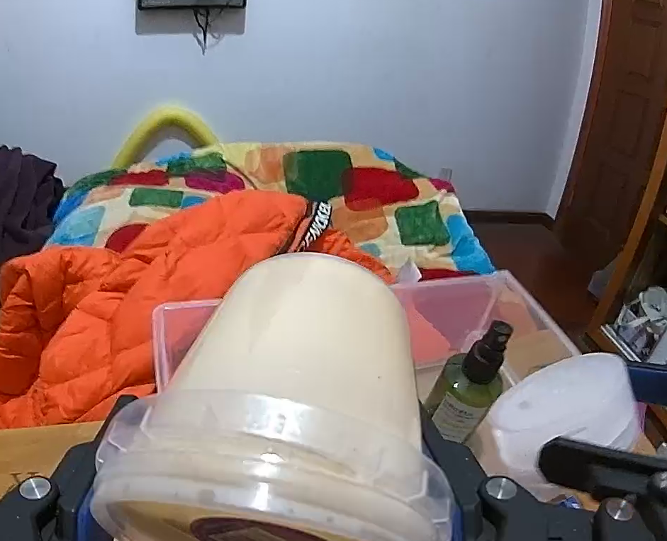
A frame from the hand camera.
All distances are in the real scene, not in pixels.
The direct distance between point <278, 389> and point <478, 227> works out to 2.4 metres.
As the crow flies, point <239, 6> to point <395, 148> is 1.0 metres.
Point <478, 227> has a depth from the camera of 2.3 metres.
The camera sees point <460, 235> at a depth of 0.8 metres.
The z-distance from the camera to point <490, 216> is 2.4 metres.
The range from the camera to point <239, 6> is 1.4 metres.
